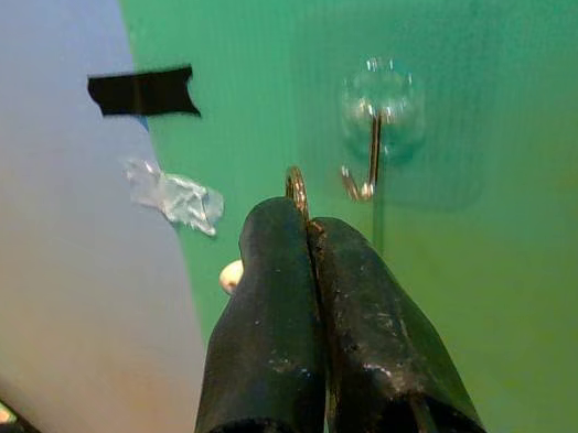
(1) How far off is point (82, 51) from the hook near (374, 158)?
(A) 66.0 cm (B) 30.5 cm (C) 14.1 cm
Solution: C
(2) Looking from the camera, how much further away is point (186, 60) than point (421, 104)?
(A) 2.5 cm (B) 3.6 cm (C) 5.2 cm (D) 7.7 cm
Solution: B
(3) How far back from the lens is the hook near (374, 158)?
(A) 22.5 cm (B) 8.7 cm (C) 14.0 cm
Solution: C
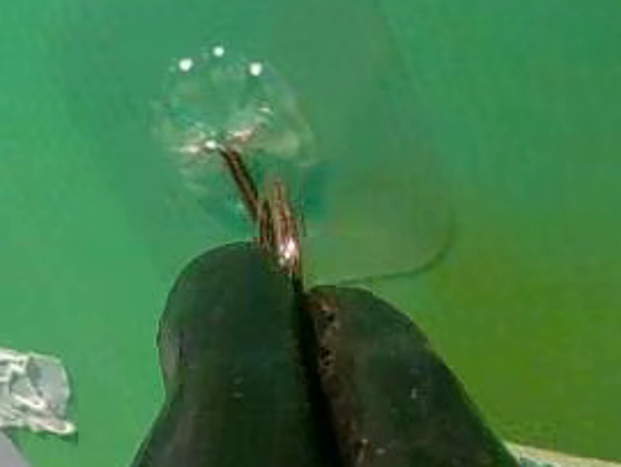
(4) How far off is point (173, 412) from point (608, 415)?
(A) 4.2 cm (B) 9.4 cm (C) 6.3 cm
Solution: B
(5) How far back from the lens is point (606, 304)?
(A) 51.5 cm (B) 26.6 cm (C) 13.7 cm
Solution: C
